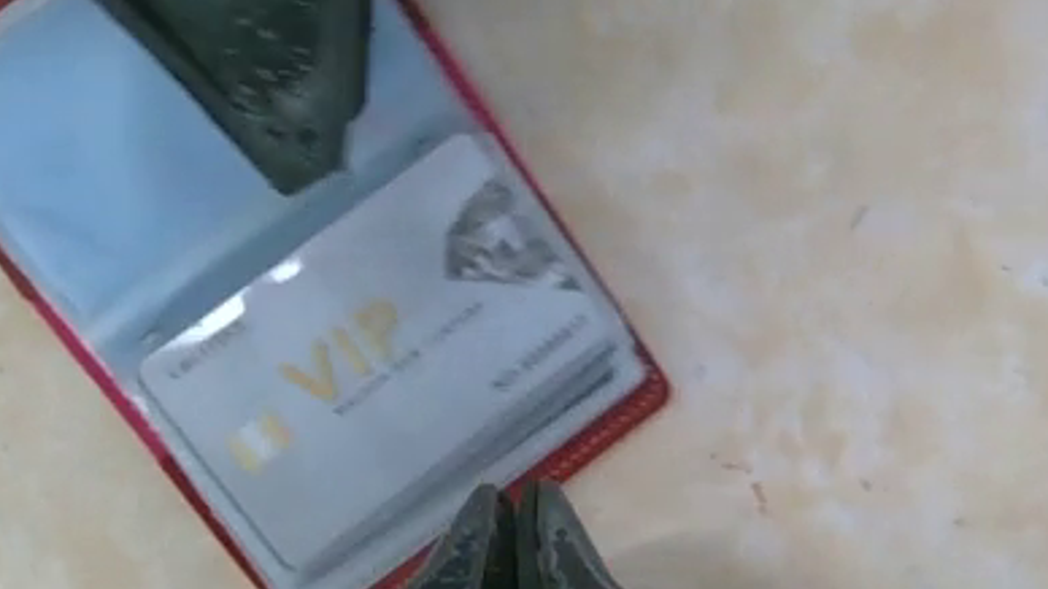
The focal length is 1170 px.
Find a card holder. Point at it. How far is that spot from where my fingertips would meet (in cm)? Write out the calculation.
Where the fingertips would meet: pixel (518, 510), depth ≈ 14.9 cm
Card holder: pixel (360, 347), depth ≈ 24.7 cm
Forward = object depth − fingertip depth = 24.7 − 14.9 = 9.8 cm
Right of the fingertips ≈ -3.6 cm
Down from the fingertips ≈ -2.1 cm
Total distance = √(forward² + right² + down²) = √(9.8² + (-3.6)² + (-2.1)²) = 10.6 cm
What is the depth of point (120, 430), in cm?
25.4
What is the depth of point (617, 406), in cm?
27.5
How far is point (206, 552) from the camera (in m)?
0.260
